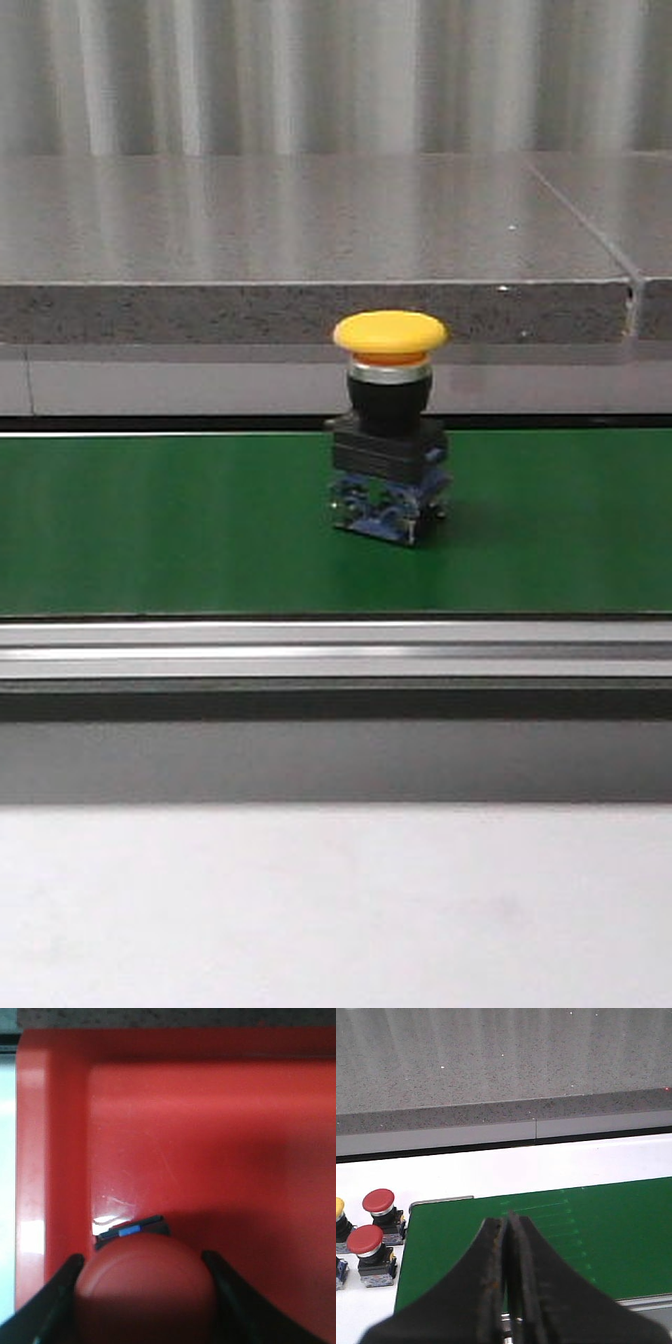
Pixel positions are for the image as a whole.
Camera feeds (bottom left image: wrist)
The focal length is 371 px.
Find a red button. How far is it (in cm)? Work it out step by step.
Location: (144, 1302)
Endpoints: (75, 1301), (215, 1301)
Apparent size = 215 − 75 = 140 px
True size ≈ 3.5 cm
Distance from the camera = focal length × true size ÷ apparent size = 371 × 3.5 ÷ 140 = 9.3 cm
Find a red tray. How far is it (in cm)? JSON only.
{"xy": [242, 1144], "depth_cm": 17.5}
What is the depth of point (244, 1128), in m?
0.176
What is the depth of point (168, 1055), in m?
0.170
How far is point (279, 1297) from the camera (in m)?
0.172
